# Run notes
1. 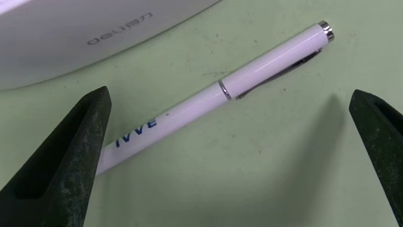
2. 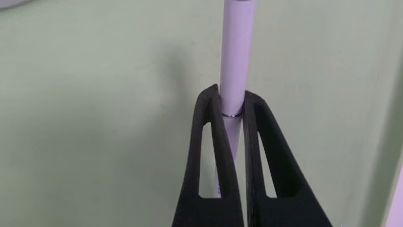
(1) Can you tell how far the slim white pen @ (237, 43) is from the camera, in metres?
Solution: 0.11 meters
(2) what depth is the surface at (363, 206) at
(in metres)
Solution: 0.18 meters
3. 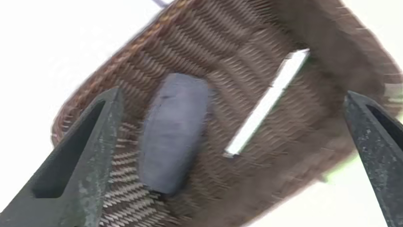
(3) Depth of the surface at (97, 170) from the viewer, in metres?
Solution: 0.09 meters
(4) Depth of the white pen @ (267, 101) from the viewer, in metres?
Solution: 0.34 meters
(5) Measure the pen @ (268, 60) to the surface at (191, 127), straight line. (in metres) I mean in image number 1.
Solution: 0.04 meters
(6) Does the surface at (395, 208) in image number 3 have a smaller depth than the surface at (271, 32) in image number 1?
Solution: Yes
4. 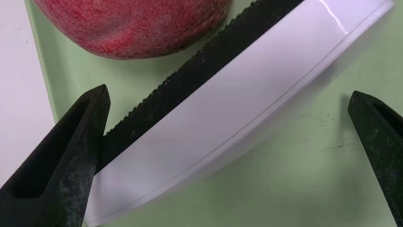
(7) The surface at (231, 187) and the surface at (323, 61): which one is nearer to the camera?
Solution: The surface at (323, 61)
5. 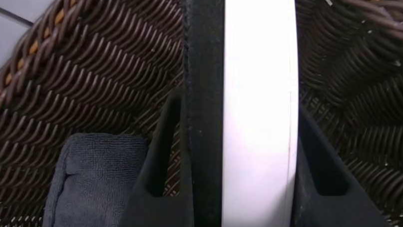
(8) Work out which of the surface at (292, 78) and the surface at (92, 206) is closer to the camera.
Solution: The surface at (292, 78)
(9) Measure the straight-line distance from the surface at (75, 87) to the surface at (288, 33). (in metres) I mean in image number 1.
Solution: 0.09 meters
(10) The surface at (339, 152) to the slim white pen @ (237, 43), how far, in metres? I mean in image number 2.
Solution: 0.10 meters
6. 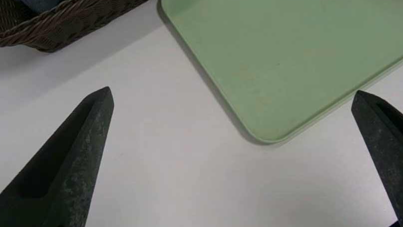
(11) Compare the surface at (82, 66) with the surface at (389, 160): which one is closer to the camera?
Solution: The surface at (389, 160)
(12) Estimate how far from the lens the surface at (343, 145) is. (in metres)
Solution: 0.38 meters
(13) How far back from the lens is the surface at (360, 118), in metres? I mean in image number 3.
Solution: 0.11 meters
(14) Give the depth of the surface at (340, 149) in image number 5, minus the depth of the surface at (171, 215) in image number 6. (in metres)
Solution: -0.17 meters
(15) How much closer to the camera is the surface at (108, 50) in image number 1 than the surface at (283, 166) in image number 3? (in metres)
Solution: 0.15 meters
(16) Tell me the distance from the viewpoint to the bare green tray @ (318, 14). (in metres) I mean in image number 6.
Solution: 0.44 meters
